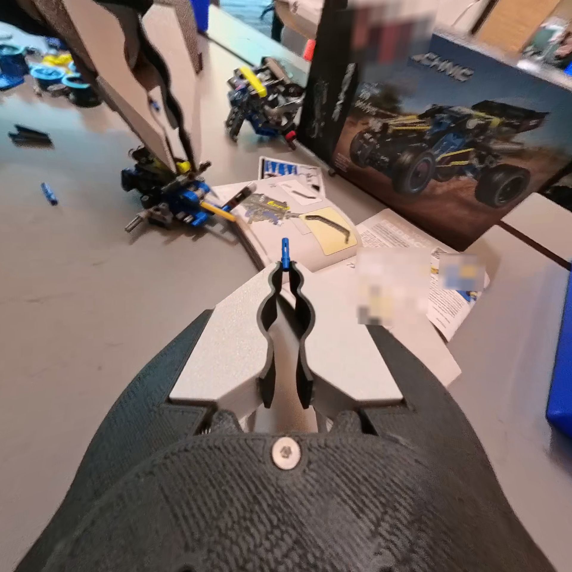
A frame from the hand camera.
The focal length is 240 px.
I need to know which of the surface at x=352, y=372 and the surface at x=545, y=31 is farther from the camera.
the surface at x=545, y=31
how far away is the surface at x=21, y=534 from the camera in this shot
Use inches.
4.1 in
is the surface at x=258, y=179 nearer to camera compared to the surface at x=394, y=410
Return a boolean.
false
